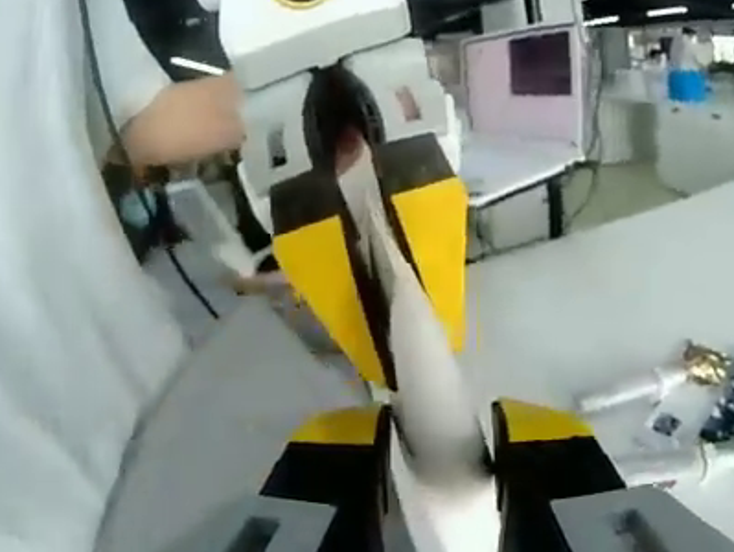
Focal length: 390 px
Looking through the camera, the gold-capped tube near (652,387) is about 27 cm away.
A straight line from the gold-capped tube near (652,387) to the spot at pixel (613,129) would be 360 cm long.
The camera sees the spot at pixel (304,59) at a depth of 14 cm.
